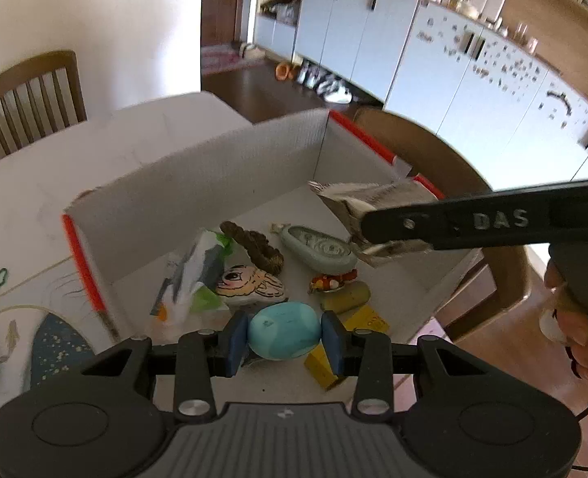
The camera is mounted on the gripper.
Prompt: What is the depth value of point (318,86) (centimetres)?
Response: Roughly 211.9 cm.

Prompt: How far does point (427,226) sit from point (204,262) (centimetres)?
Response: Roughly 17.5 cm.

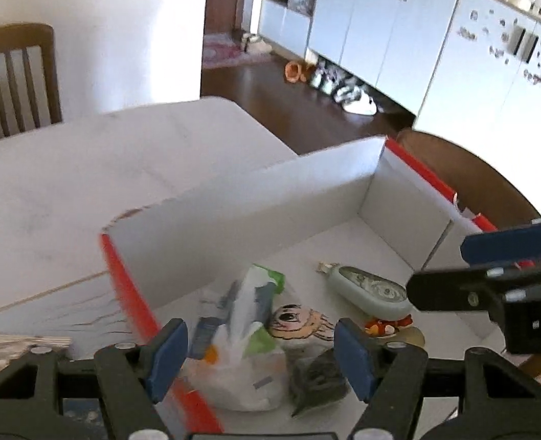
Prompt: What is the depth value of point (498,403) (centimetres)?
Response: Roughly 6.2 cm.

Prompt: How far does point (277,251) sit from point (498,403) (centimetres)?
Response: Roughly 31.5 cm.

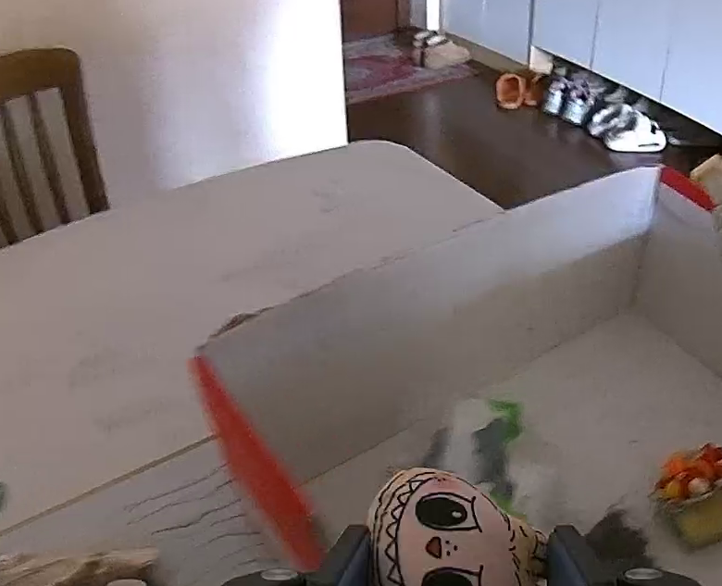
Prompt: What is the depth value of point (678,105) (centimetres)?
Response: Roughly 200.8 cm.

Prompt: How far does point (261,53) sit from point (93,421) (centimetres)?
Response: Roughly 103.1 cm.

